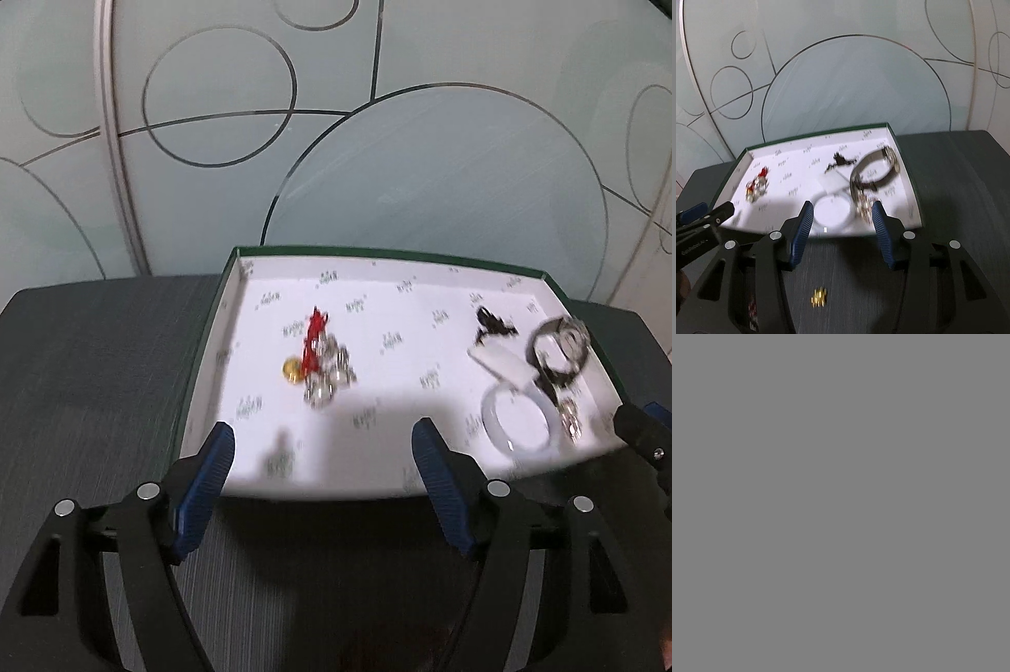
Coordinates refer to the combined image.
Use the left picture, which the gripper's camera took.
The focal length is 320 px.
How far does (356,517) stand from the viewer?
6.14 inches

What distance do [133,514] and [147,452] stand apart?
13.1 centimetres

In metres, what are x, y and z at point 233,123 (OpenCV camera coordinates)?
(-0.092, -0.197, 0.234)

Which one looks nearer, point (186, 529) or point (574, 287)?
point (186, 529)

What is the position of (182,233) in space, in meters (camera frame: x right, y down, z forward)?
(-0.171, -0.117, 0.314)

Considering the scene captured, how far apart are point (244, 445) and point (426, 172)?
0.957 ft

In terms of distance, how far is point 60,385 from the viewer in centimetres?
18.6

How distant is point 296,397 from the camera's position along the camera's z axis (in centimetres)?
20.6

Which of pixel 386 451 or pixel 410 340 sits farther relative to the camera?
pixel 410 340

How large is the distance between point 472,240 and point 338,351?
228 millimetres

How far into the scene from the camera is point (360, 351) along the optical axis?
241mm

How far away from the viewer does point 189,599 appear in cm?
11.0

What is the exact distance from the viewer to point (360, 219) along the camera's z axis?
31.9 centimetres

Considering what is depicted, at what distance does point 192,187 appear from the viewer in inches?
10.91

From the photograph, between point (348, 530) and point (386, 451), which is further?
point (386, 451)

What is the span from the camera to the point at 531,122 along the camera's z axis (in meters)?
0.226

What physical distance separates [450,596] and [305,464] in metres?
0.119
